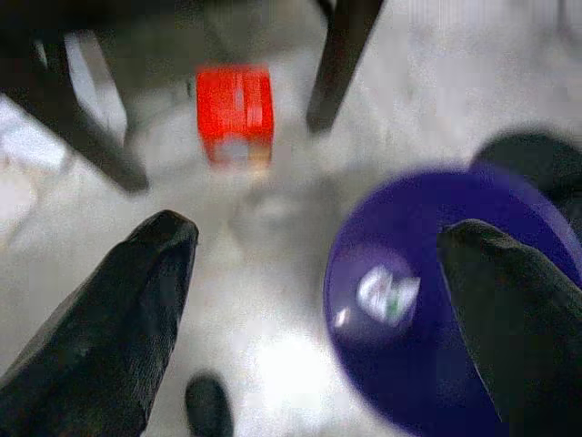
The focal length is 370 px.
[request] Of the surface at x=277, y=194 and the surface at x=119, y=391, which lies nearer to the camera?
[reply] The surface at x=119, y=391
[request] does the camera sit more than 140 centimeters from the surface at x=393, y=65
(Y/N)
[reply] N
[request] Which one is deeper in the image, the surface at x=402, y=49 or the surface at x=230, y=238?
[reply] The surface at x=402, y=49
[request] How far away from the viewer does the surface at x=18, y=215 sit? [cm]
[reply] About 61.8 centimeters
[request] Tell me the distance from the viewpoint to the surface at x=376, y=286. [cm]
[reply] About 63.0 centimeters
